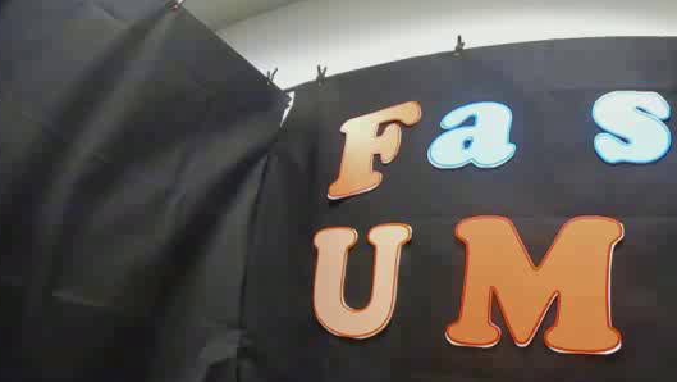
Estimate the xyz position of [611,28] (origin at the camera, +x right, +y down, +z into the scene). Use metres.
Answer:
(0.835, -0.707, 1.146)

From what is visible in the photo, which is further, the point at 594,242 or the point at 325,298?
the point at 325,298

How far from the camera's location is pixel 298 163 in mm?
1410

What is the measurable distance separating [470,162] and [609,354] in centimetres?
60.8

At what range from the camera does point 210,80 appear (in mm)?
1418

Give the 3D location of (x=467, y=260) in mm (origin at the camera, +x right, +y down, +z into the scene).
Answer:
(274, 170, 852)

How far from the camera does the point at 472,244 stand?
86.3 centimetres

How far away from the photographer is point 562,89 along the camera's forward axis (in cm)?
96.0

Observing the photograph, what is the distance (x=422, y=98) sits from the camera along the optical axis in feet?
4.02

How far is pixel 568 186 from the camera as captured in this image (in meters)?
0.80

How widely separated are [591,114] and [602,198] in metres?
0.27

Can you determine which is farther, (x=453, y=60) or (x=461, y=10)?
(x=461, y=10)

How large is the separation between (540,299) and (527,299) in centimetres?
2.6

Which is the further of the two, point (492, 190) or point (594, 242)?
point (492, 190)

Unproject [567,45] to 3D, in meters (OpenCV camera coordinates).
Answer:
(0.602, -0.525, 1.043)

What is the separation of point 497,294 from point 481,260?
0.09m

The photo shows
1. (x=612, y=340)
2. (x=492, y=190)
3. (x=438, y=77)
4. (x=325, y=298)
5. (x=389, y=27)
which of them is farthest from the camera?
(x=389, y=27)

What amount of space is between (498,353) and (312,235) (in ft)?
2.16

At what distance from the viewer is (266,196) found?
4.623 ft

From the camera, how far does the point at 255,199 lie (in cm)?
140.7

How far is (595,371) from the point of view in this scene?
0.58 metres

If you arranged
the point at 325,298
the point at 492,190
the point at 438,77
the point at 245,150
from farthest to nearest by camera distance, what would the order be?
1. the point at 245,150
2. the point at 438,77
3. the point at 325,298
4. the point at 492,190

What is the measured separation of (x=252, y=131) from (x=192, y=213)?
42.5 centimetres
